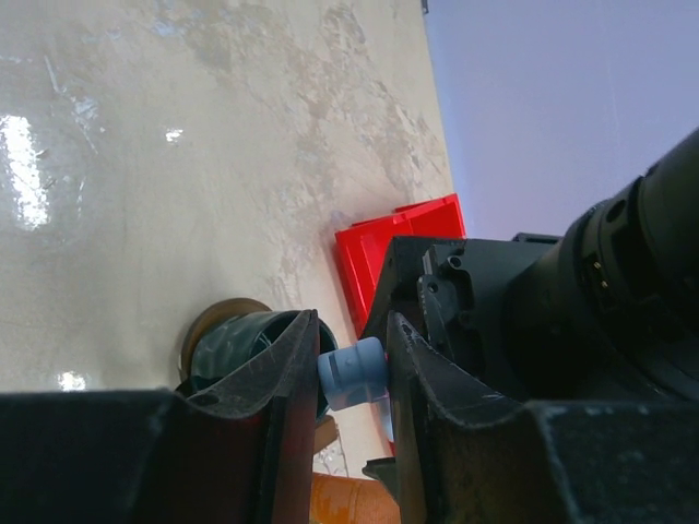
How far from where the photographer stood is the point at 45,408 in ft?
0.109

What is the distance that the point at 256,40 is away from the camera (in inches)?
17.53

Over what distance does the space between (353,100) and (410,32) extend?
0.675 ft

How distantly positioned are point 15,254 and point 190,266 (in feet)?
0.403

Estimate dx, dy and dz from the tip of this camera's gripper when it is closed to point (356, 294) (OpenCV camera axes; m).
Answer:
(0.000, 0.011, 0.334)

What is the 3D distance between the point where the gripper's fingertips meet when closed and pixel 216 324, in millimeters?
230

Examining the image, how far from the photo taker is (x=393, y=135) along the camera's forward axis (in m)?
0.604

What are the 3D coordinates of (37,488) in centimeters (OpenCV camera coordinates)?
(-2.2, 1.5, 3.0)

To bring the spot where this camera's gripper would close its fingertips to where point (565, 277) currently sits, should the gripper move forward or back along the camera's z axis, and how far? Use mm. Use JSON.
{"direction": "back", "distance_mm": 42}

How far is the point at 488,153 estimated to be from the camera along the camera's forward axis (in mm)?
701

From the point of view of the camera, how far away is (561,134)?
0.625 m

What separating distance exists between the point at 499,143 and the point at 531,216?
12.8 centimetres

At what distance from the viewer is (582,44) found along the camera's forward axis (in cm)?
58.6

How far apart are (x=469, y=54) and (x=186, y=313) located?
1.974 feet

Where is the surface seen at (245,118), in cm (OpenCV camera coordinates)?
(-11.3, -15.0, 42.8)

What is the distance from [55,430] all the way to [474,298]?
0.409 feet

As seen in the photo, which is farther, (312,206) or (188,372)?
(312,206)

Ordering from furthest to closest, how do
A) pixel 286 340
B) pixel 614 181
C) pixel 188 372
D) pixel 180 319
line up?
pixel 614 181, pixel 180 319, pixel 188 372, pixel 286 340

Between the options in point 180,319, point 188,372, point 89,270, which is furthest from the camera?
point 180,319

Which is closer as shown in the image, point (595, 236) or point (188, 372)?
point (595, 236)

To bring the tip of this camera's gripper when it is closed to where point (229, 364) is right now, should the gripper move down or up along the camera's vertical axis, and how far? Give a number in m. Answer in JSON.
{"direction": "down", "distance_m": 0.047}

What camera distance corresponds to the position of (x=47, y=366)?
0.966ft

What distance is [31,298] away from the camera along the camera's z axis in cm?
29.1

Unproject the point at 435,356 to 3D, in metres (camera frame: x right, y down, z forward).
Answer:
(0.018, 0.021, 0.100)

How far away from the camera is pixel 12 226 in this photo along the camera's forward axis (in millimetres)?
287

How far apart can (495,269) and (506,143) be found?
600 mm

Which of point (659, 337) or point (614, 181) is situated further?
point (614, 181)
